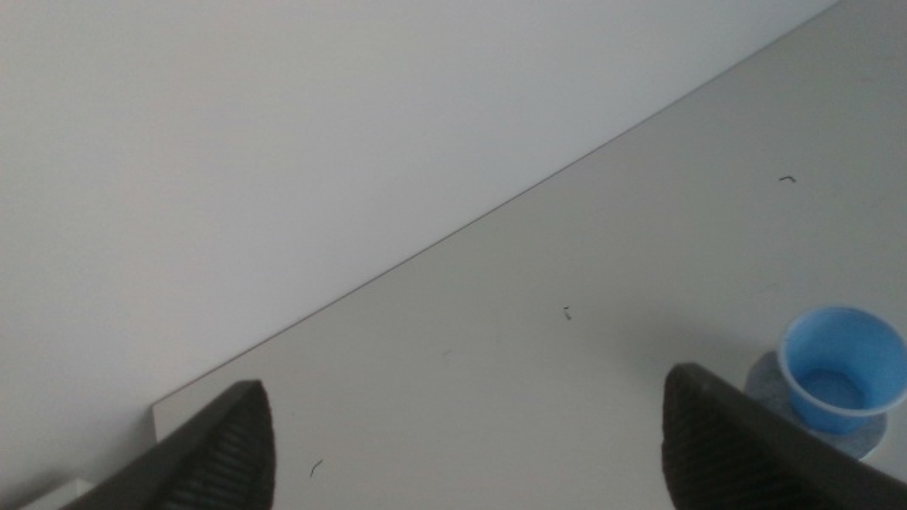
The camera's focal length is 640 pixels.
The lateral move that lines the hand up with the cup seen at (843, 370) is 266 millimetres to the right.
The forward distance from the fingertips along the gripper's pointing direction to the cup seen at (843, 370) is 287 millimetres.
